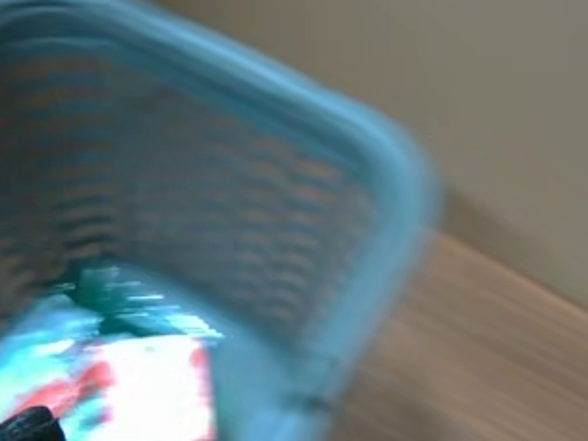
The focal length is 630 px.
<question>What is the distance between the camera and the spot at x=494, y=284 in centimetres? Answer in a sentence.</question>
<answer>The spot at x=494, y=284 is at a depth of 64.5 cm.</answer>
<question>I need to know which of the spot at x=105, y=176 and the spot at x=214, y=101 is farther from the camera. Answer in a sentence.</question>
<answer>Between the spot at x=105, y=176 and the spot at x=214, y=101, the one lying at greater depth is the spot at x=105, y=176.</answer>
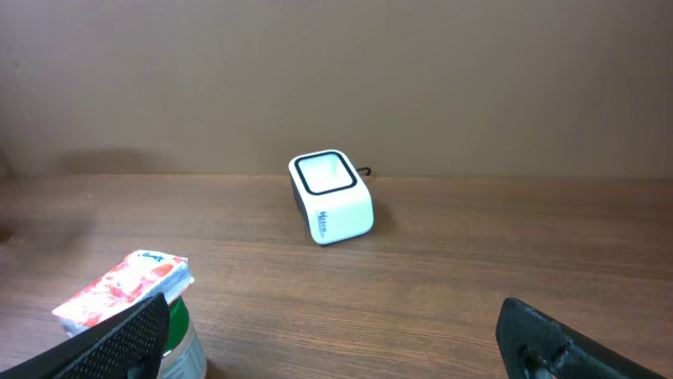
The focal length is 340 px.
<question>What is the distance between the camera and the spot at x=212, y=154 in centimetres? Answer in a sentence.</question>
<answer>The spot at x=212, y=154 is at a depth of 70.4 cm.</answer>
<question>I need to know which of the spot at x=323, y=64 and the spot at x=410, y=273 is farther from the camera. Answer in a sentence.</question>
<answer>Between the spot at x=323, y=64 and the spot at x=410, y=273, the one lying at greater depth is the spot at x=323, y=64.</answer>
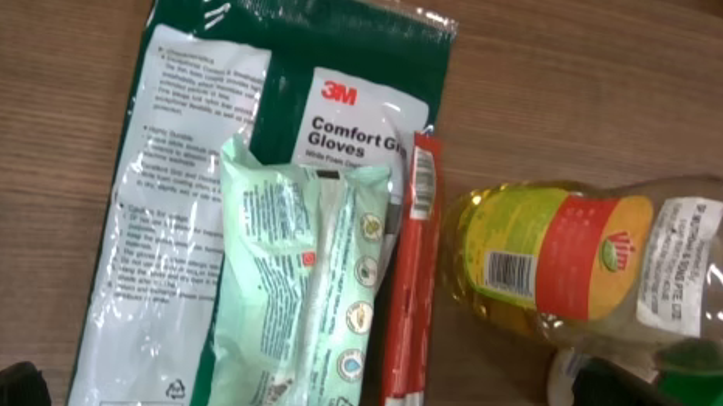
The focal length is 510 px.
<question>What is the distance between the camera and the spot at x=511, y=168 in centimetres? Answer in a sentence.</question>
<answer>The spot at x=511, y=168 is at a depth of 27.4 cm.</answer>
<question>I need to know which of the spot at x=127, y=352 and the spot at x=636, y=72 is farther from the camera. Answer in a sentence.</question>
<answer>Between the spot at x=127, y=352 and the spot at x=636, y=72, the one lying at greater depth is the spot at x=636, y=72.</answer>
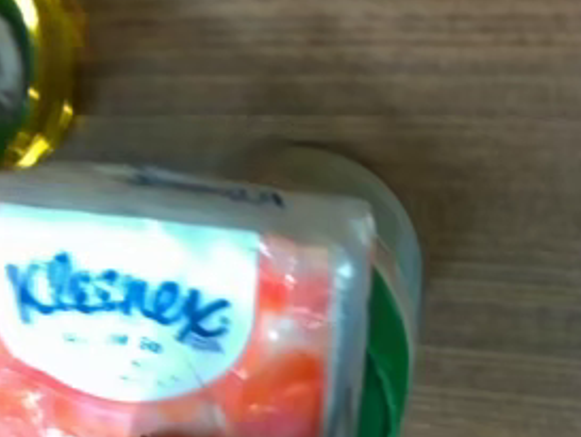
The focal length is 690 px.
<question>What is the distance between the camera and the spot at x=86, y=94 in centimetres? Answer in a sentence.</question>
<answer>The spot at x=86, y=94 is at a depth of 20.0 cm.</answer>
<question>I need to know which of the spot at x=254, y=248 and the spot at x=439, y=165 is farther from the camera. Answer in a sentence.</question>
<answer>Between the spot at x=254, y=248 and the spot at x=439, y=165, the one lying at greater depth is the spot at x=439, y=165.</answer>
